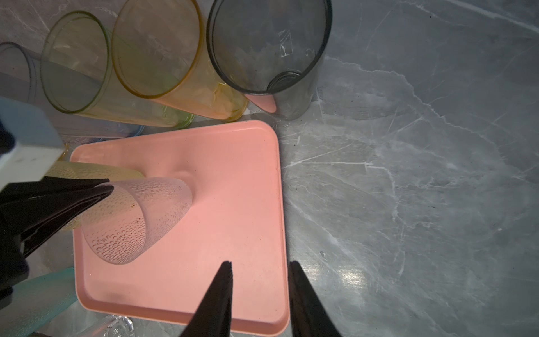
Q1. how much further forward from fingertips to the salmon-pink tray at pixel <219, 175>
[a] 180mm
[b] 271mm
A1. a

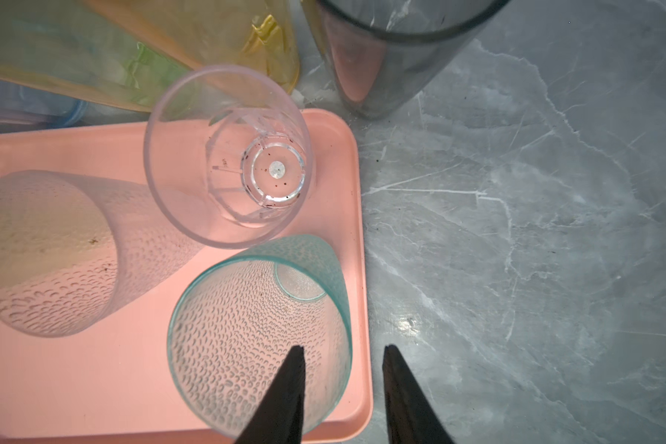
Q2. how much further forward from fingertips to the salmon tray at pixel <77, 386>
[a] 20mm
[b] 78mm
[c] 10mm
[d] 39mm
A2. b

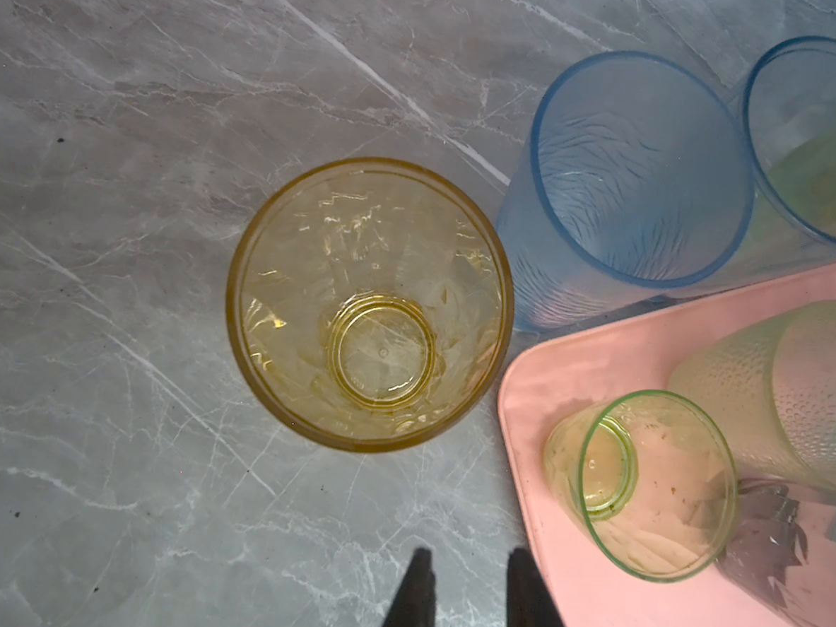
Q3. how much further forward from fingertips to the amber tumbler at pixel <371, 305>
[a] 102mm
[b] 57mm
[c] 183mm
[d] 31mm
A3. c

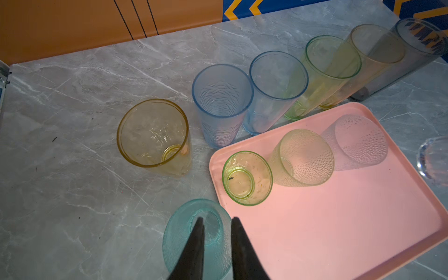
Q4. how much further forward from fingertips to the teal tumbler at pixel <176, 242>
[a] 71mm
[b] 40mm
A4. b

